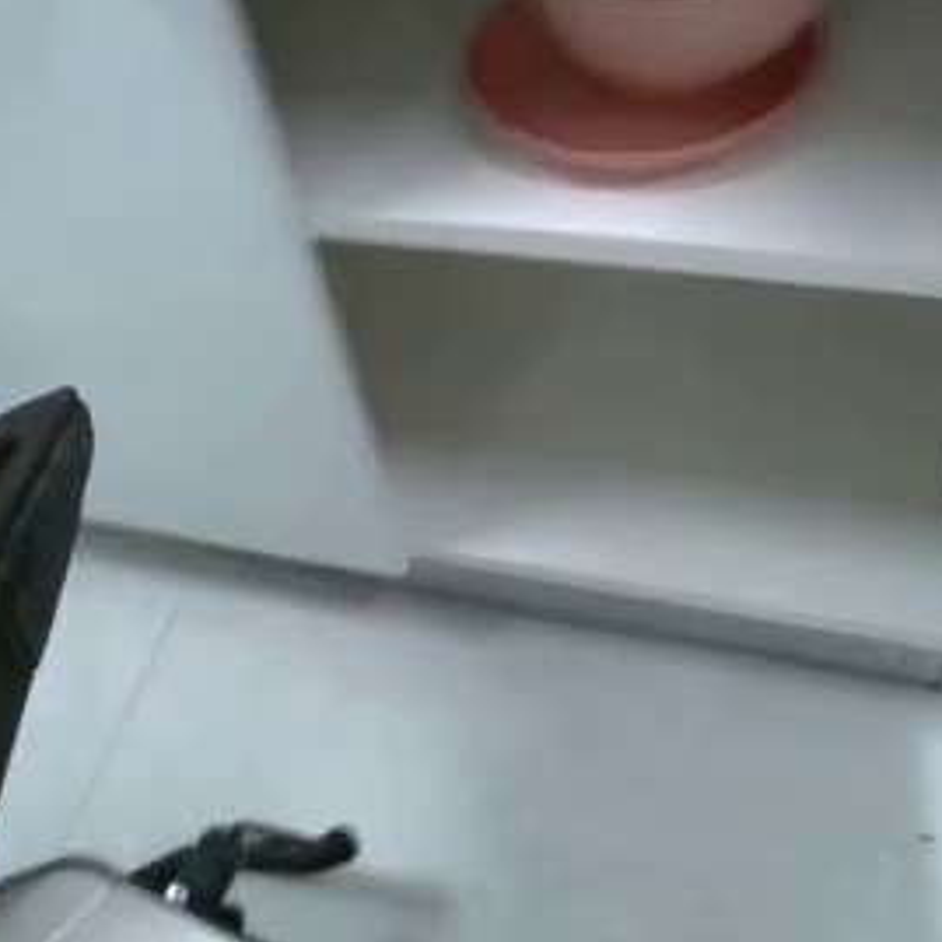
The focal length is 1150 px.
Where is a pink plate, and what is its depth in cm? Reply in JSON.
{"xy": [604, 134], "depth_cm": 50.4}
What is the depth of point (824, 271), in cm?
46.7
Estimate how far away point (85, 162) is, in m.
0.508
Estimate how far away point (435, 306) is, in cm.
85.2
